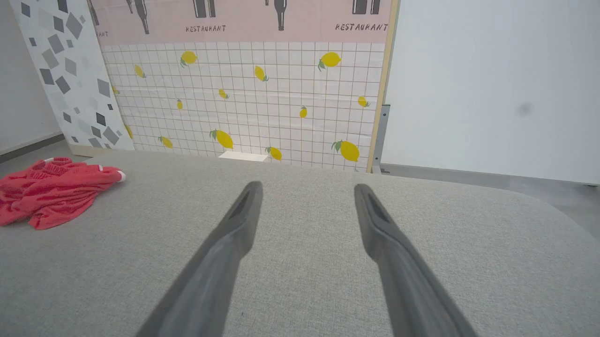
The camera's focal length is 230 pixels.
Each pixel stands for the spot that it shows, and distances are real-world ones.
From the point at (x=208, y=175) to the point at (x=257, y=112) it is 23.4 inches.
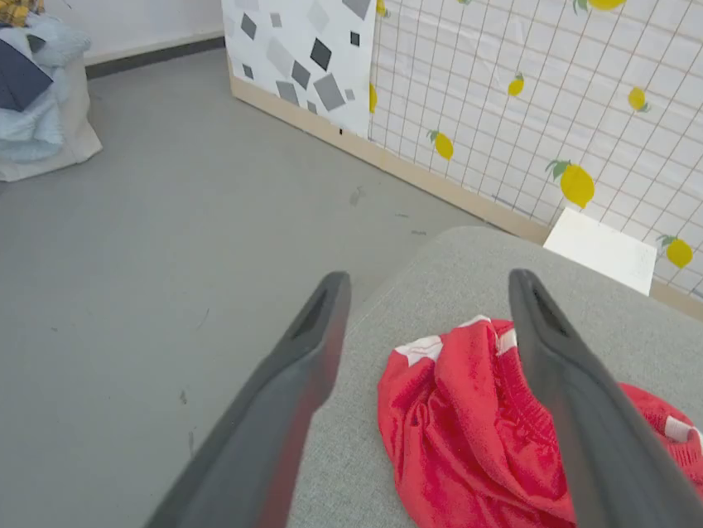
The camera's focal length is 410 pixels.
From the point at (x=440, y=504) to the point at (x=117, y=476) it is 21.6 inches.
